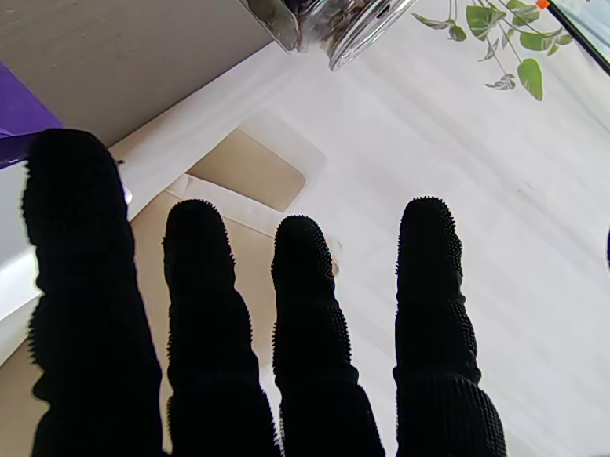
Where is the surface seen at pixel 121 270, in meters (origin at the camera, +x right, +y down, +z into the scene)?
(-0.033, 0.008, 0.077)

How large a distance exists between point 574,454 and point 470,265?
11.12 inches

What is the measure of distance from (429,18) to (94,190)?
2.541 feet

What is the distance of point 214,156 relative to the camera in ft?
1.665

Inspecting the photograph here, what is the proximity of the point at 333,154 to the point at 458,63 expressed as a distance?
1.041ft

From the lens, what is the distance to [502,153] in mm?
697

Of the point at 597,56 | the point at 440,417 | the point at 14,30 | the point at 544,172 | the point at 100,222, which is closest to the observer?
the point at 100,222

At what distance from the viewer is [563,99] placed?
0.790m

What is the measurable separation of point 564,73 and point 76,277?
970 millimetres

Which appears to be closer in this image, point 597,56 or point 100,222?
point 100,222

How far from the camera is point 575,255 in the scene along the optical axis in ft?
2.273

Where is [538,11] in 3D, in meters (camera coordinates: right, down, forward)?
(0.472, -0.440, 0.856)

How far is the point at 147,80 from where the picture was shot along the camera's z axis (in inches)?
15.52

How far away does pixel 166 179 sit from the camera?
453 mm

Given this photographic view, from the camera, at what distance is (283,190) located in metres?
0.529

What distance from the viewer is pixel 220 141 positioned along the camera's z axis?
0.514 meters

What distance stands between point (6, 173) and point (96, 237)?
3.70 inches

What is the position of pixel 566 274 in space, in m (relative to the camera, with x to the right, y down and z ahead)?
(0.407, 0.072, 0.673)

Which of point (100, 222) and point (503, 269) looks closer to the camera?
point (100, 222)

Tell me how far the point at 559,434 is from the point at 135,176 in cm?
62.3

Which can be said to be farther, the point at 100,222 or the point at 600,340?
the point at 600,340

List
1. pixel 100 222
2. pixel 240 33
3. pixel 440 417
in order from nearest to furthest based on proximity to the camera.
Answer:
pixel 100 222
pixel 440 417
pixel 240 33

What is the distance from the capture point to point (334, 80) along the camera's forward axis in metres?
0.614
